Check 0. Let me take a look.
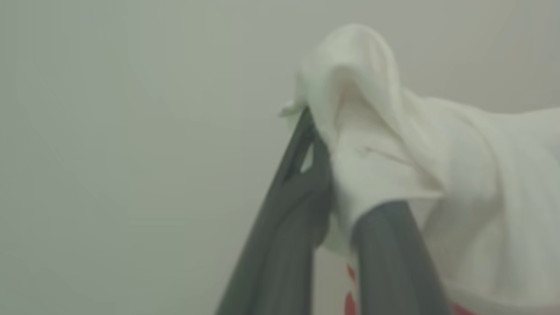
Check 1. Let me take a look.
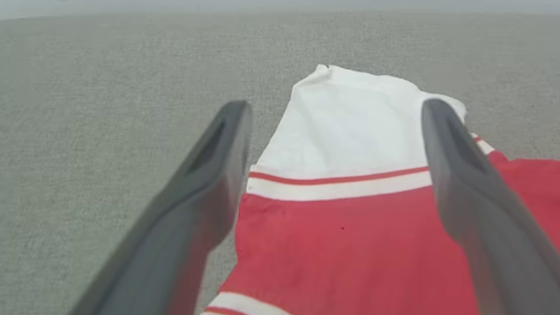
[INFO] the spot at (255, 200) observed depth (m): 0.29
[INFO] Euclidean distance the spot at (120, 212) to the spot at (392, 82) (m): 0.21
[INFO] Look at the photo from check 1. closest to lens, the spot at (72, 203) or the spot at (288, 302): spot at (288, 302)
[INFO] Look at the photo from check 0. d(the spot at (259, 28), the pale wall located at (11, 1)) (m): 0.22
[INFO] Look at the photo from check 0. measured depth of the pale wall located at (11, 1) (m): 0.41
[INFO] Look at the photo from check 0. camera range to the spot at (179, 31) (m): 0.41
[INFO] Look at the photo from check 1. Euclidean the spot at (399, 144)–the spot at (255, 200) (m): 0.11
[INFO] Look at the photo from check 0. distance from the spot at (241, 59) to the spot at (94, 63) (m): 0.13
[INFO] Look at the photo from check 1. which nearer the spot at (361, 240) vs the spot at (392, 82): spot at (361, 240)
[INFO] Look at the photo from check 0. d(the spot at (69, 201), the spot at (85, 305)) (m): 0.10
